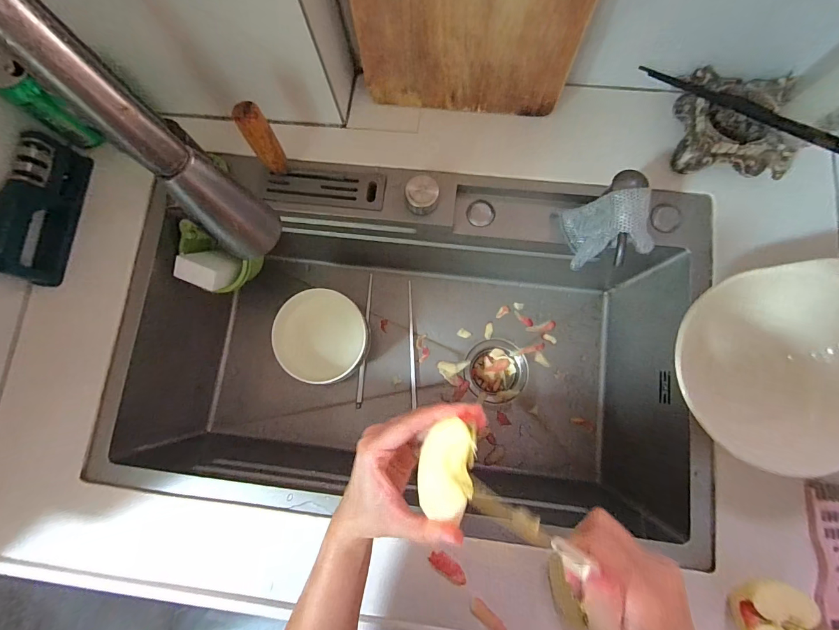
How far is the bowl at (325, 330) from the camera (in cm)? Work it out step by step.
Endpoints: (270, 336), (368, 336)
Physical size ≈ 16.5 cm
Size in pixels = 368 − 270 = 98 px
Focal length ≈ 370 px
Depth = focal length × physical size ÷ size in pixels = 370 × 16.5 ÷ 98 = 62.3 cm
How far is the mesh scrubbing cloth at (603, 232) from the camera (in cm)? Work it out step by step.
Endpoints: (560, 224), (650, 202)
Physical size ≈ 11.3 cm
Size in pixels = √((650 − 560)² + (224 − 202)²) = 93 px
Depth = focal length × physical size ÷ size in pixels = 370 × 11.3 ÷ 93 = 45.0 cm
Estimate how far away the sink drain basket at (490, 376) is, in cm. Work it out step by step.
Endpoints: (496, 339), (496, 404)
Physical size ≈ 11.8 cm
Size in pixels = 404 − 339 = 65 px
Depth = focal length × physical size ÷ size in pixels = 370 × 11.8 ÷ 65 = 67.2 cm
